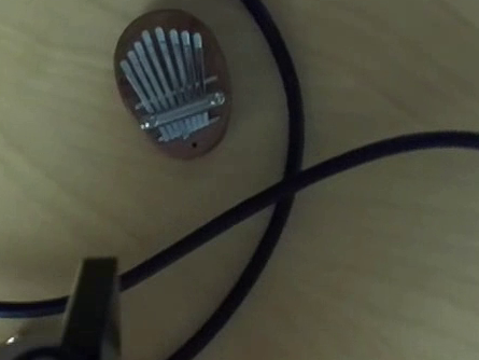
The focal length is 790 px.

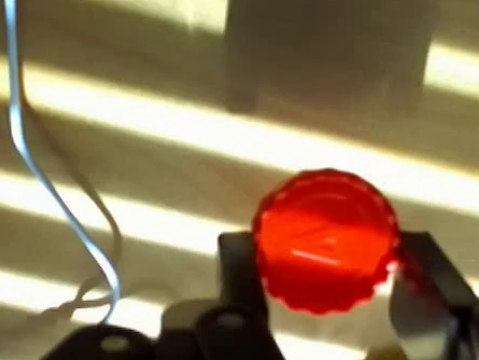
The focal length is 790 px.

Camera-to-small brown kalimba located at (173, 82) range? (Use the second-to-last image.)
36.2 centimeters

